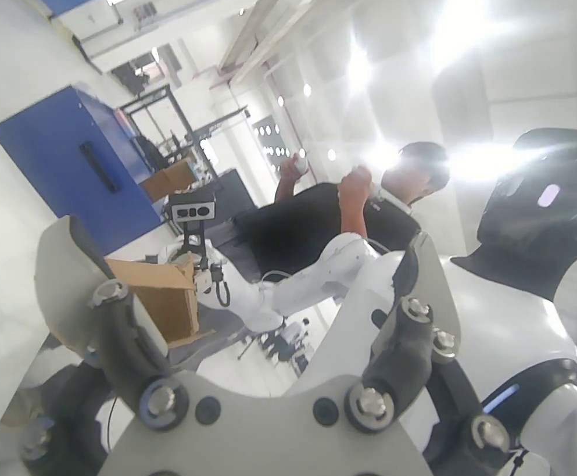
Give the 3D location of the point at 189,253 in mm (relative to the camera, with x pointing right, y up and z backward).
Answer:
(-157, -25, -433)

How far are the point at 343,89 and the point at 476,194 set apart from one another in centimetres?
354.4

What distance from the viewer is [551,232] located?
40.5 cm

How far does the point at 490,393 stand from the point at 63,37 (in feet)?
20.491

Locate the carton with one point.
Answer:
(167, 300)

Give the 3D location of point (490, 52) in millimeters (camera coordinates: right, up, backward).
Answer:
(3036, 2753, -3944)

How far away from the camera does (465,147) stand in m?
5.032

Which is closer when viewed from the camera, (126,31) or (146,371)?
(146,371)

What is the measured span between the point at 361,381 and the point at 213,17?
669.6 centimetres

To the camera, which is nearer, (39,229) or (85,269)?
(85,269)

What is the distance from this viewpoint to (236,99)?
286.18 inches

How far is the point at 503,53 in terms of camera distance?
12.563ft

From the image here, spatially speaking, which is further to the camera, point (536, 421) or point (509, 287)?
point (509, 287)

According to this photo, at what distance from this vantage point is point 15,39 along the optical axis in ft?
7.589

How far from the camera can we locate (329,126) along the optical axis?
7002 millimetres

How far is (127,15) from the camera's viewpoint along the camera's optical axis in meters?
4.426

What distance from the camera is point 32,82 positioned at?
2298mm

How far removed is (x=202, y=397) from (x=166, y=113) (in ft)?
19.114
